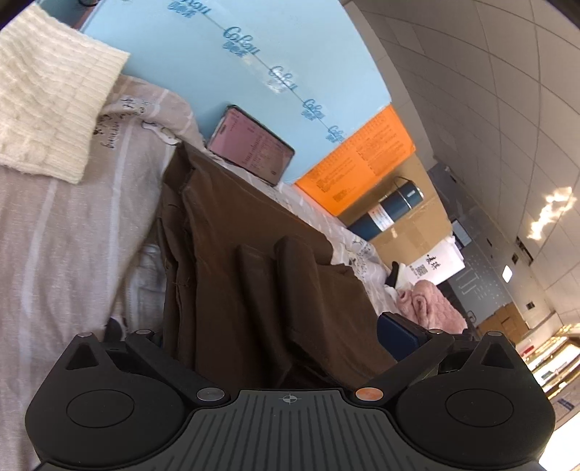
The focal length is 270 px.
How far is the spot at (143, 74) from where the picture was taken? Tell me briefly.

About 21.8cm.

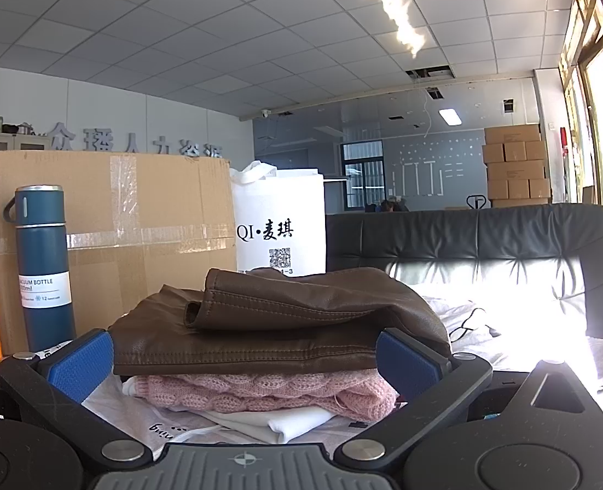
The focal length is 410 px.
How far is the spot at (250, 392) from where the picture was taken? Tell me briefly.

About 26.4cm.

